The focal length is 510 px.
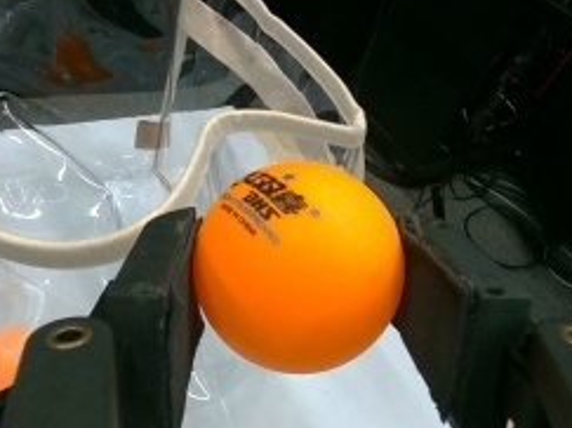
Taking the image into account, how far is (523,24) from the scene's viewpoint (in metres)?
1.665

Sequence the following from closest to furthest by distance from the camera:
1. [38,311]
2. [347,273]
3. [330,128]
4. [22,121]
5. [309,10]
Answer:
[347,273], [330,128], [38,311], [22,121], [309,10]

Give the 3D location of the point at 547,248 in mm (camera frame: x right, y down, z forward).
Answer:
(830, 110, 1679)

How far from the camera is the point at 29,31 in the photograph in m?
0.348

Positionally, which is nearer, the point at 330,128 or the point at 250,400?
the point at 330,128

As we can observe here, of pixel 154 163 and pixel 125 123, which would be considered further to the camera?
pixel 125 123

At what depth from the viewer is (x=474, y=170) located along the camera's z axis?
6.262 ft

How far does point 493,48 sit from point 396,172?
465 mm

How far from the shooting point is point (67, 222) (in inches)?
15.18

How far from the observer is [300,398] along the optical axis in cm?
35.4

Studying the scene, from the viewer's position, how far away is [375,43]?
1458 mm

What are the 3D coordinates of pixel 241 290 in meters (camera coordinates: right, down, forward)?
(-0.007, 0.011, 0.075)

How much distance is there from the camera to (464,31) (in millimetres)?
1416

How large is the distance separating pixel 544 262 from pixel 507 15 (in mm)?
775

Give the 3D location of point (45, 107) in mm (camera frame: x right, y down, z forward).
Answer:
(-195, -87, 404)

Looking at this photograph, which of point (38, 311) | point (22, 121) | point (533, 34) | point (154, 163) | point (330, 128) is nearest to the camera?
point (330, 128)

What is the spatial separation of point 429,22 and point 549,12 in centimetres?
44.9

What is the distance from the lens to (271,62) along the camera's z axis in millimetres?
302

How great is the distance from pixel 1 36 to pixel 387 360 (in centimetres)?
36.7

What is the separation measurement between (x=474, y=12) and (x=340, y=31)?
0.349 meters

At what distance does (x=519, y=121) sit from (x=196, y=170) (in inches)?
76.00

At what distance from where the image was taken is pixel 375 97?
5.163 feet

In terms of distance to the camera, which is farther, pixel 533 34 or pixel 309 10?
pixel 533 34
